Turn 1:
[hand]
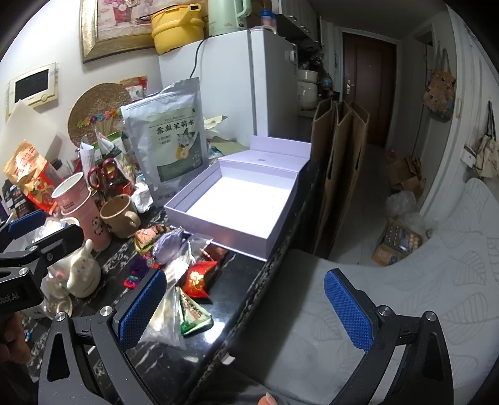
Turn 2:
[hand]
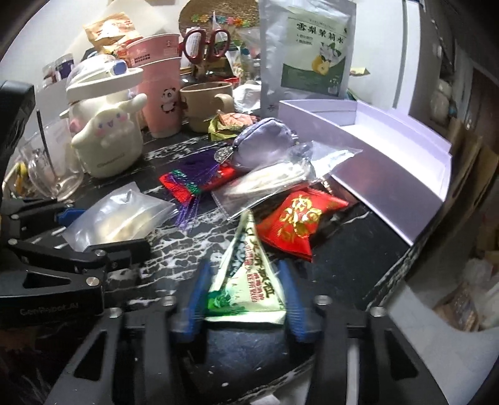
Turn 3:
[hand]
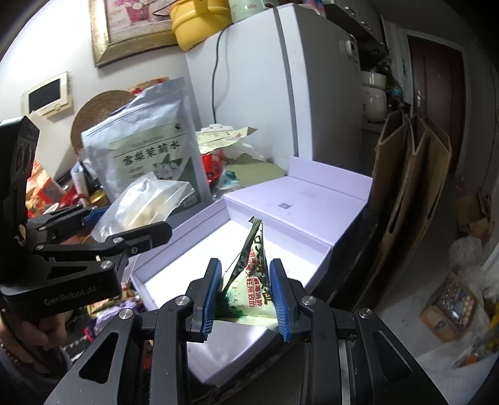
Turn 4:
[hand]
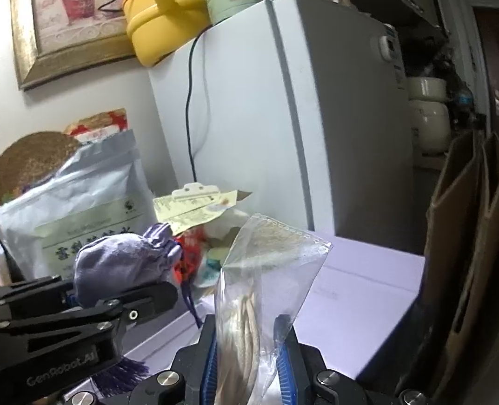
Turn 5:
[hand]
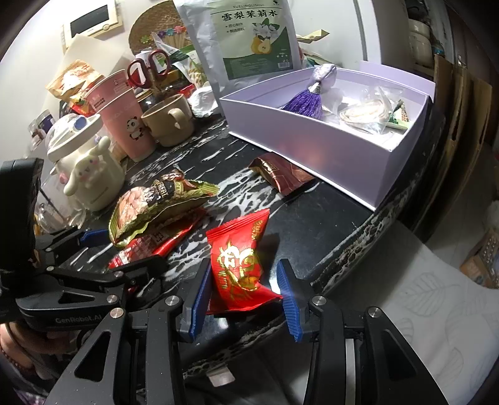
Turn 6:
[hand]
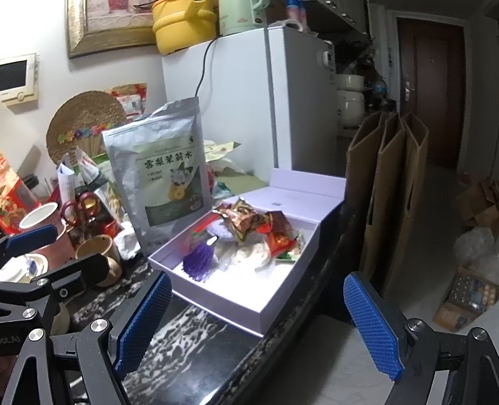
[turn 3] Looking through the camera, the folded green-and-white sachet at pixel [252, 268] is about 4.2 in away.
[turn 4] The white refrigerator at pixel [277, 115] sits 17.8 in from the camera.
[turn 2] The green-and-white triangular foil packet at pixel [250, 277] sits 4.0 in from the camera.
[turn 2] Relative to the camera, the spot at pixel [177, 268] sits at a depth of 5.0 in.
